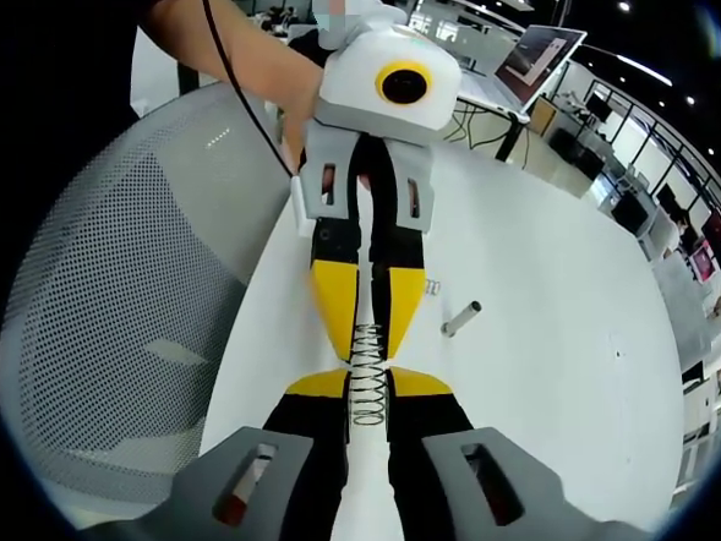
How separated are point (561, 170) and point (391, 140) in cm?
442.2

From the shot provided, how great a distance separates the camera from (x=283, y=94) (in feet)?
0.55

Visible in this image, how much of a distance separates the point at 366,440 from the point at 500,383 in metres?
0.15

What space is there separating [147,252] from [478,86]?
64.6 cm

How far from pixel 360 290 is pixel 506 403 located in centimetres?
20.3

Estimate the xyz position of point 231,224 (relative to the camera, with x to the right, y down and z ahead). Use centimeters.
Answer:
(-14.0, -4.9, 25.6)

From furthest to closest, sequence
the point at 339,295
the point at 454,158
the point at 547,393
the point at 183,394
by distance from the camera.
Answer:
1. the point at 454,158
2. the point at 547,393
3. the point at 183,394
4. the point at 339,295

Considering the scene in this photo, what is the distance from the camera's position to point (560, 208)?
488 mm

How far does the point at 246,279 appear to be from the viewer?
278 millimetres

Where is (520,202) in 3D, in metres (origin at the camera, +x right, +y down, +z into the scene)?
(0.331, -0.136, 0.448)

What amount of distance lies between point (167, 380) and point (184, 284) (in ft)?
0.29

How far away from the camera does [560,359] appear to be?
255 millimetres

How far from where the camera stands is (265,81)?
159 millimetres

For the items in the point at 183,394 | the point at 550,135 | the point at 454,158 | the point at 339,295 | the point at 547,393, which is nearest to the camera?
the point at 339,295

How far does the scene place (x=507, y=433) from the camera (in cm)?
19.7

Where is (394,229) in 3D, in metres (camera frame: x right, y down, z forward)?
(0.018, -0.022, 0.135)

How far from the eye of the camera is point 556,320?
291 millimetres

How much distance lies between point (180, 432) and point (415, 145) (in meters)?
0.30

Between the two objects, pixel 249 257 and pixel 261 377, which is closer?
pixel 261 377

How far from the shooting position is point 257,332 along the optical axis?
0.22 meters

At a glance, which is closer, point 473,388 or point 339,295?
point 339,295

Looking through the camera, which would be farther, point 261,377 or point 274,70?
point 261,377

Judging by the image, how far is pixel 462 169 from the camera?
0.47 meters
